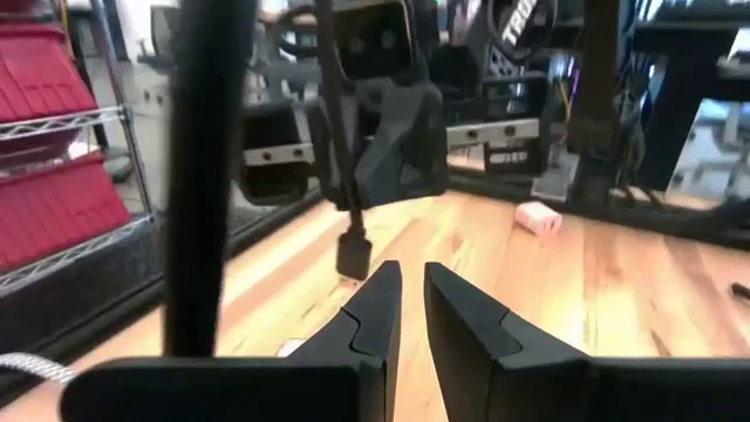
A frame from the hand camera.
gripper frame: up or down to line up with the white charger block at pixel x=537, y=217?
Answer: down
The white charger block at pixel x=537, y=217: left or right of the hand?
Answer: right
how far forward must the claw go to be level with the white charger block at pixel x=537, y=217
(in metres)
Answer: 0.366
